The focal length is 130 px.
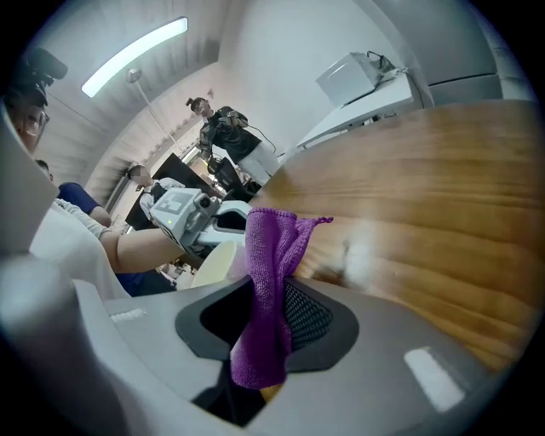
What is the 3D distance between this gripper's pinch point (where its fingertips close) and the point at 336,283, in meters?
0.085

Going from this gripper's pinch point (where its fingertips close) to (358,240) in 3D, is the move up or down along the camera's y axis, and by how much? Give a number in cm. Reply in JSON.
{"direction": "up", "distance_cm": 2.3}

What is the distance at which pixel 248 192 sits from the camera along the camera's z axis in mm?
1402

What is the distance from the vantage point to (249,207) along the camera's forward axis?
0.211 m

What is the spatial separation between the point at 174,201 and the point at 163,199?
24mm

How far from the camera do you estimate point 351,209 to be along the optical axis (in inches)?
7.04

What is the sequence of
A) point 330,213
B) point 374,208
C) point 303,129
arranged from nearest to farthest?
point 374,208, point 330,213, point 303,129

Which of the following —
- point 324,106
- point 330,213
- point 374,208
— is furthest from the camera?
point 324,106

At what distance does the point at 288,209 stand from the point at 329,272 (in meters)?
0.201

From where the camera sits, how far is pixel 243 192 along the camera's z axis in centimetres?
137.7

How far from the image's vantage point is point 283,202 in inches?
14.67

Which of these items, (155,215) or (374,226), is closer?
(374,226)

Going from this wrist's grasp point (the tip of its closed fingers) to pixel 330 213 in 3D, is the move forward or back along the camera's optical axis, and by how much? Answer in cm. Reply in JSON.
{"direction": "forward", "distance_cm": 9.9}

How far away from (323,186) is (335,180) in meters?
0.032

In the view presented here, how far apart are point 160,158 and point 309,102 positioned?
13.508ft

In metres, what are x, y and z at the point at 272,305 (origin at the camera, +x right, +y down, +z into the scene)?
(0.001, 0.070, 0.089)

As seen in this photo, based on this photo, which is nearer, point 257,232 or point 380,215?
point 257,232

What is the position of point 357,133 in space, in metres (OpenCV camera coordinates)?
(0.279, -0.269, 0.326)

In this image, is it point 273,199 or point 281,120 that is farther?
point 281,120

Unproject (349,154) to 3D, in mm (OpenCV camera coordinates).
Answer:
(202, -159, 282)

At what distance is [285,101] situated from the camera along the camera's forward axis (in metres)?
1.644

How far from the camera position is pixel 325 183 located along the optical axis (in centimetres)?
27.7

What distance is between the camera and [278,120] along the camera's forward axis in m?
2.070

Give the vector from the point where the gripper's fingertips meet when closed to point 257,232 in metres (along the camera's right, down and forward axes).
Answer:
(-0.004, -0.039, 0.001)

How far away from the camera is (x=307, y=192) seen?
31.0 cm

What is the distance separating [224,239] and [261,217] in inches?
3.38

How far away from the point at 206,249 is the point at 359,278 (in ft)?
0.740
